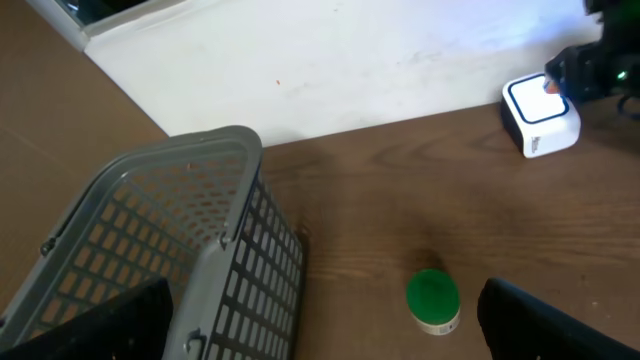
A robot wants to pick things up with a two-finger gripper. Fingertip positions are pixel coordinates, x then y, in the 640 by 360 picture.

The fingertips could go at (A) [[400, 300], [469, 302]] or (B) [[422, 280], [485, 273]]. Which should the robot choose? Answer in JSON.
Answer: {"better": "A", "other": "finger_hits_object"}

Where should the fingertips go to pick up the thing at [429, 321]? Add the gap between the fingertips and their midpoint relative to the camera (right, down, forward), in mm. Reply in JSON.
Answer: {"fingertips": [[401, 308], [466, 297]], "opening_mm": 85, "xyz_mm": [148, 164, 432]}

